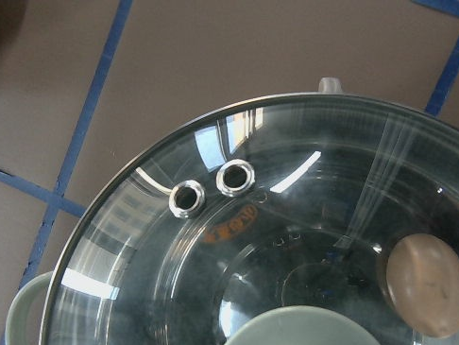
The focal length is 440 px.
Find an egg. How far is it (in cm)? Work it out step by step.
Location: (430, 285)
Endpoints: (397, 241), (458, 329)
Span in pixels = √((458 − 397)² + (329 − 241)²) = 107 px
True span ≈ 5.7 cm
Depth = focal length × true span / span in pixels = 440 × 5.7 / 107 = 23.4 cm
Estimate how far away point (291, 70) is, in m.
0.317
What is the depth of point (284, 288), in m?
0.279
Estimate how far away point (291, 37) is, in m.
0.315
